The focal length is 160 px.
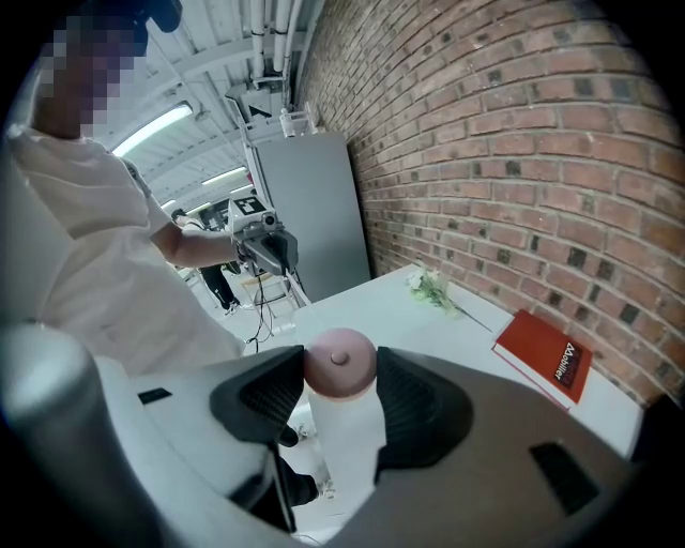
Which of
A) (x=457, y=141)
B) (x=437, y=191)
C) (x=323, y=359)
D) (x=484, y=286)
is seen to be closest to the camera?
(x=323, y=359)

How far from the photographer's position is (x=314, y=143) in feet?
2.473

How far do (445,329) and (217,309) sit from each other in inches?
123.23

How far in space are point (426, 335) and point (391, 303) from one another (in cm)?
18.0

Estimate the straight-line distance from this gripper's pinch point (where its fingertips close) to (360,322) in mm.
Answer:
427

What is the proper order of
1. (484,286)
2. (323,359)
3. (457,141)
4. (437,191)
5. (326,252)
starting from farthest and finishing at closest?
(326,252)
(437,191)
(484,286)
(457,141)
(323,359)

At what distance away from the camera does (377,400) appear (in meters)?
0.286

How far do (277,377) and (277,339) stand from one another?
175.7 centimetres

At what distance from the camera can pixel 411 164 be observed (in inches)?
21.56

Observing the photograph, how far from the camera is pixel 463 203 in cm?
41.9

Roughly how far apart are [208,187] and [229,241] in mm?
4892

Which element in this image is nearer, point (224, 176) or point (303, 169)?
point (303, 169)

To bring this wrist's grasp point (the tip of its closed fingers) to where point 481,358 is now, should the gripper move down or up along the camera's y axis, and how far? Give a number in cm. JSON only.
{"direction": "down", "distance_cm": 15.8}

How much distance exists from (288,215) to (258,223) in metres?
0.617

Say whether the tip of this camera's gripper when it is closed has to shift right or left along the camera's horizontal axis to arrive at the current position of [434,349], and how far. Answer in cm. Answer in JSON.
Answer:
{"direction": "right", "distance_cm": 23.7}

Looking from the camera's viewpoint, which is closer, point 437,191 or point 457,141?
point 457,141

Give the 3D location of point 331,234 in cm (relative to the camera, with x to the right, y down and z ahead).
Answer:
(-7.8, -21.8, 98.1)

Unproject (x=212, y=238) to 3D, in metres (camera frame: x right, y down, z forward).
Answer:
(-0.314, -0.077, 0.321)

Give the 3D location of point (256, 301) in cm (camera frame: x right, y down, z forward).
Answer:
(-86.5, 30.7, 147.0)

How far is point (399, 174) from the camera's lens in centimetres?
63.5

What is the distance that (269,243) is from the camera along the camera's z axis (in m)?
0.285

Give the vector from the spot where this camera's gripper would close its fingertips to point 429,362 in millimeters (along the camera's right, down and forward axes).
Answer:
(49, -8, -40)

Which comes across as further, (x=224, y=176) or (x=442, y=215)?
(x=224, y=176)

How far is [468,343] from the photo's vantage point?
0.339 meters

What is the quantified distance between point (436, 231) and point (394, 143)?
420 mm

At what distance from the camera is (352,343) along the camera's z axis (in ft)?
0.327

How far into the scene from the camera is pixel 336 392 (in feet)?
0.270
